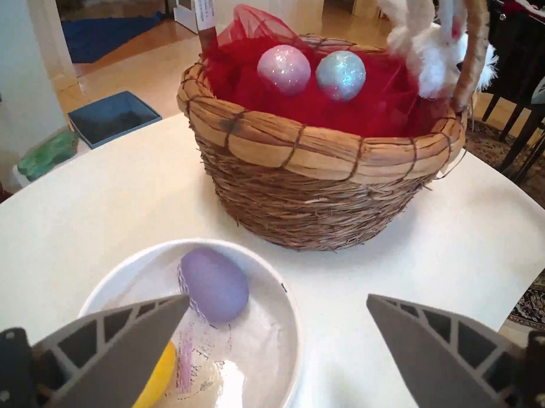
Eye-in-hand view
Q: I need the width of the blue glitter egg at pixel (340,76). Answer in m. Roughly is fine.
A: My estimate is 0.04 m.
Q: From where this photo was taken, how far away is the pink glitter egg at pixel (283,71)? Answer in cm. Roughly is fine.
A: I'd say 20 cm.
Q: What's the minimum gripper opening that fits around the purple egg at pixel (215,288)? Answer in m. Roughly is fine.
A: I'd put it at 0.04 m.
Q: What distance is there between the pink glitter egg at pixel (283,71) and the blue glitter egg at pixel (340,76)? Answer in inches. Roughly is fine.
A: 2 in or so.
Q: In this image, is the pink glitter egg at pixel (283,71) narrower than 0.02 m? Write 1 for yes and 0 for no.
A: 0
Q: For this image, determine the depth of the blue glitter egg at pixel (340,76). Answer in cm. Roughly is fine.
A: Its depth is about 21 cm.
